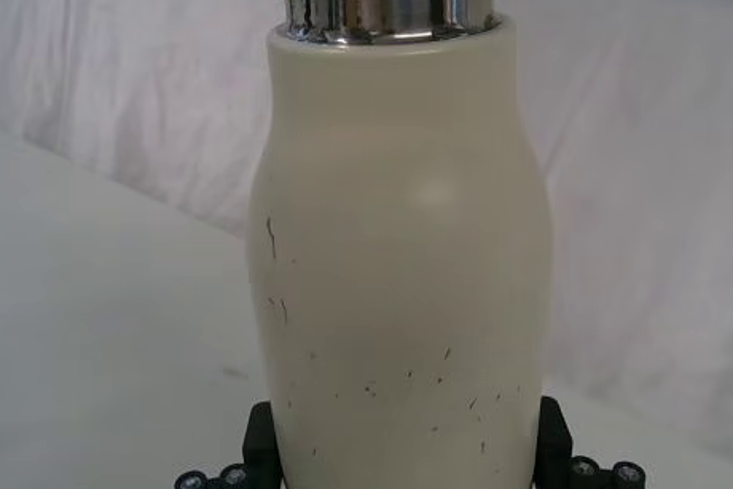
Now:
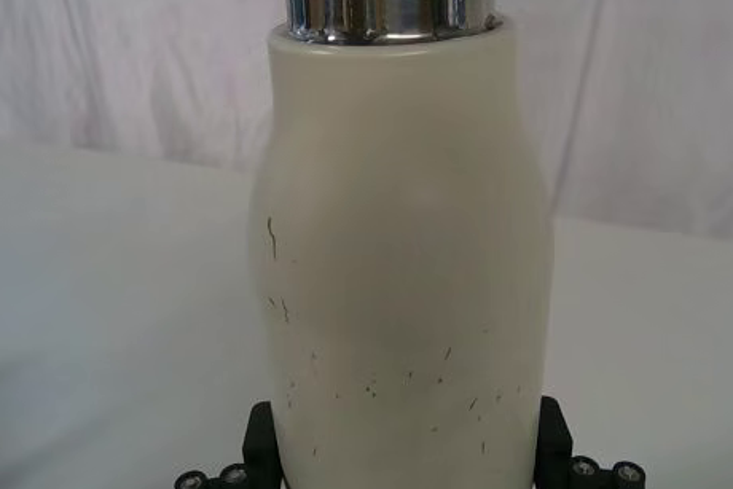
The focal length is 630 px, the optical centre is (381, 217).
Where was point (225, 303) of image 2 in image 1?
[145, 344]
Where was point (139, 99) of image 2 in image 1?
[107, 115]
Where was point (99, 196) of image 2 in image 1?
[42, 200]
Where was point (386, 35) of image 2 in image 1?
moved
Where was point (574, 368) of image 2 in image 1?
hidden
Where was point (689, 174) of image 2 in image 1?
[583, 334]
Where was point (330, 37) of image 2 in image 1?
moved
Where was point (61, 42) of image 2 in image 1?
[48, 39]
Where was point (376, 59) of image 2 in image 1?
moved
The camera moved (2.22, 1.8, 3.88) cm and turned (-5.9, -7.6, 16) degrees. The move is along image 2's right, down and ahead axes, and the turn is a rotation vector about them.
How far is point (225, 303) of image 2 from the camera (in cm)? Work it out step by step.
Match in image 1: (145, 344)
Lens distortion: small
With the camera's turn undone = (145, 344) rotated by (5.9, 7.6, -16) degrees = (271, 320)
Shift in x = 271 − 225 = 46 px
Pixels from centre = 271 − 381 = -110 px
Depth = (focal length × move right − pixels from centre × move ahead) / shift = (630 × 2.22 − (-110) × 3.88) / 46 = (1398.6 − (-426.8)) / 46 = 1825.4 / 46 = 39.7 cm
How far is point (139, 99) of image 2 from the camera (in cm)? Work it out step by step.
Match in image 1: (107, 115)
Lens distortion: small
With the camera's turn undone = (107, 115) rotated by (5.9, 7.6, -16) degrees = (172, 121)
Shift in x = 172 − 139 = 33 px
Pixels from centre = 172 − 381 = -209 px
Depth = (focal length × move right − pixels from centre × move ahead) / shift = (630 × 2.22 − (-209) × 3.88) / 33 = (1398.6 − (-810.92)) / 33 = 2209.52 / 33 = 67.0 cm
